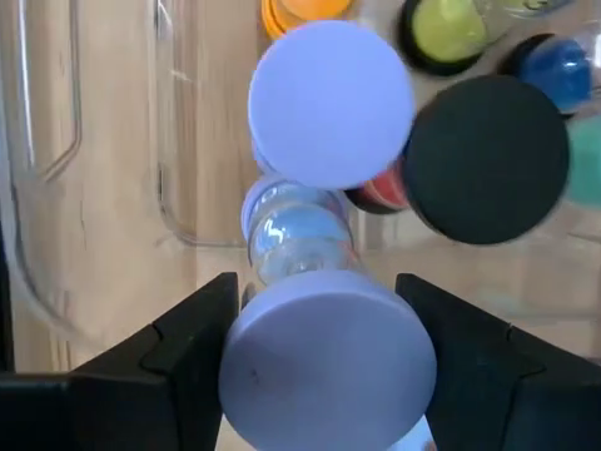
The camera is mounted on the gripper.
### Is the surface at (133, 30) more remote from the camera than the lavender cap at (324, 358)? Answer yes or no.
yes

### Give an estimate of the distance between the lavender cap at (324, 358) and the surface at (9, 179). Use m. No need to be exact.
Best guess: 0.20 m.

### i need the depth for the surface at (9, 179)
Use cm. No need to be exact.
Around 19 cm.

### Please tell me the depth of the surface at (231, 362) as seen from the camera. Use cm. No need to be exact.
I'd estimate 8 cm.

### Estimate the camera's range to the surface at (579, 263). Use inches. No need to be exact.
Its depth is about 9 in.

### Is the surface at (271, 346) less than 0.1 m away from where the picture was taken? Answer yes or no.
yes

